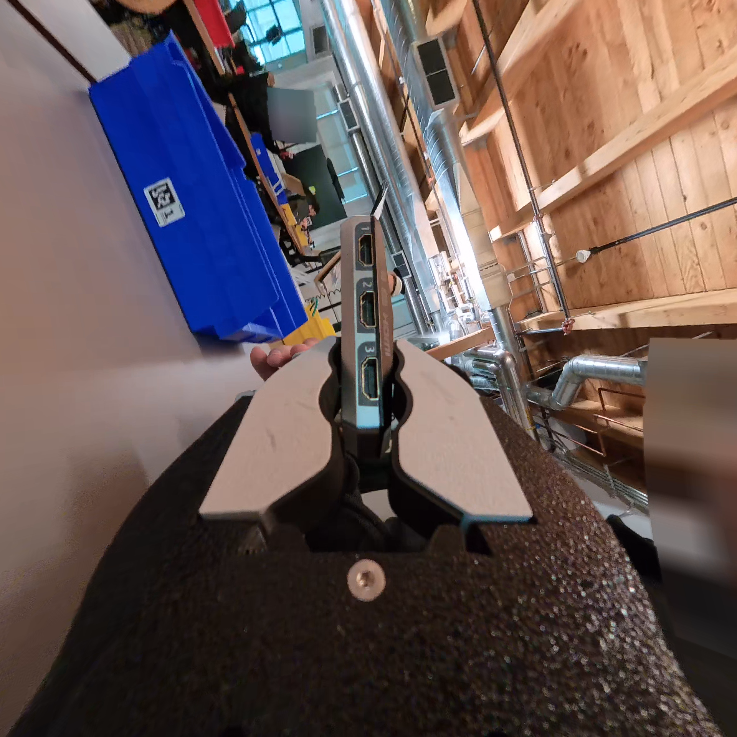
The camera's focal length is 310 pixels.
Question: Which is farther away in this picture, the grey HDMI switch at (361, 295) or the pale table at (59, 358)?
Answer: The pale table

Question: Does the spot at pixel (412, 115) or the spot at pixel (318, 376) sit farther from the camera?
Answer: The spot at pixel (412, 115)

Question: I want the depth gap: how far behind the spot at pixel (1, 258) is the spot at pixel (652, 138), in centimeters?
Answer: 185.8 cm

Question: camera to the spot at pixel (266, 401) distance pls
I need it in centimeters.
Answer: 9.1 cm

Question: So how far away from us is the spot at pixel (228, 85) in this picture, in centimeters?
Answer: 287.8 cm

